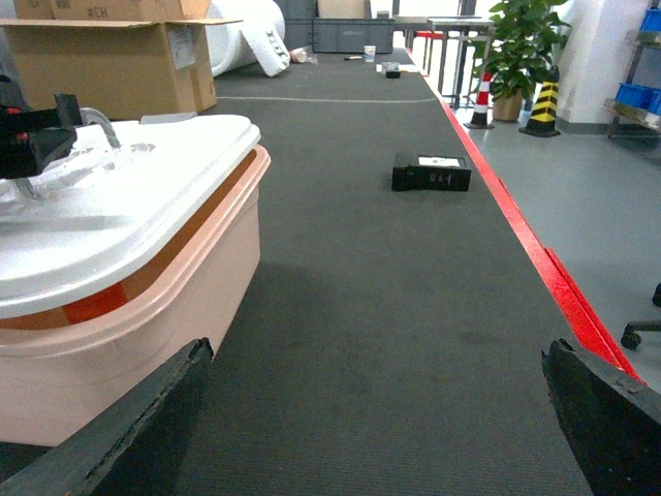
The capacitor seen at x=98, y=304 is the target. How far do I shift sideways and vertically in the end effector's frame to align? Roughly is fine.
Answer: 13 centimeters to the left, 6 centimeters down
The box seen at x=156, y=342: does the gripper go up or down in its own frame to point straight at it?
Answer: down
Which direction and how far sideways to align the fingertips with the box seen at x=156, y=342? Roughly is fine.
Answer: 12 centimeters to the left
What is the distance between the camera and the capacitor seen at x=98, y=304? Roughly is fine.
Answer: 21 centimeters
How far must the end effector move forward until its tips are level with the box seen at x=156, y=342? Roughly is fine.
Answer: 11 centimeters
